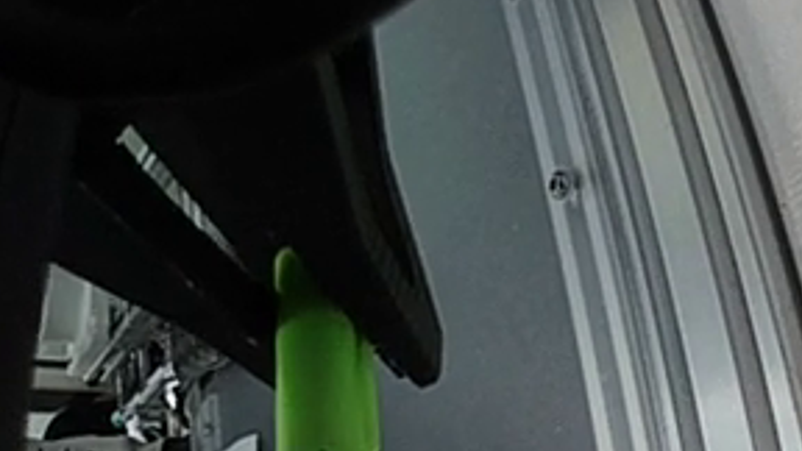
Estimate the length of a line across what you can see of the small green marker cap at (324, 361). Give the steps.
Actual size ≈ 1.3 cm
Endpoints: (277, 361), (374, 361)
Apparent size = 374 - 277 = 97 px
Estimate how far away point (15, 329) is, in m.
0.049
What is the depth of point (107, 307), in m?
0.942
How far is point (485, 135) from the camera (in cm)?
41.0
